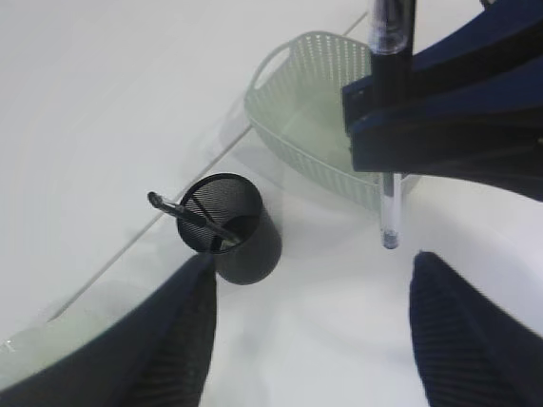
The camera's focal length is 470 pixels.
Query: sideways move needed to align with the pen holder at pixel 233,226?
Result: left: 86 millimeters
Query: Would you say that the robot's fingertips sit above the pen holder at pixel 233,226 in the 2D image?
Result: no
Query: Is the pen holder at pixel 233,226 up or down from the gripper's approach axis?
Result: down
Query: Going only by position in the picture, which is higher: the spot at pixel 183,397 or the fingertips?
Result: the fingertips
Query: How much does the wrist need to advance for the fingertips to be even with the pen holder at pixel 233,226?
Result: 366 millimeters
